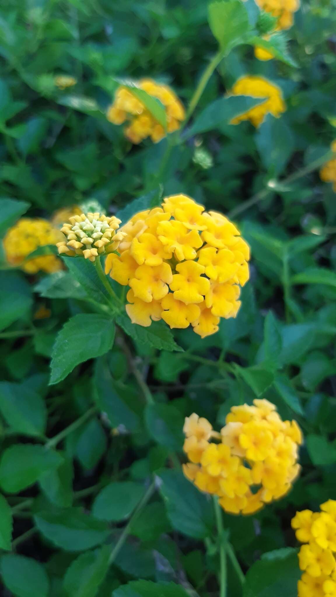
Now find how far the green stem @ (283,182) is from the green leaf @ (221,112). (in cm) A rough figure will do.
Somewhere around 9 centimetres.
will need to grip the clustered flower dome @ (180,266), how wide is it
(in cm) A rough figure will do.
I'd estimate 4 centimetres.
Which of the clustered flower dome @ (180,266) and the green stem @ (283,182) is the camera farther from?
Looks like the green stem.
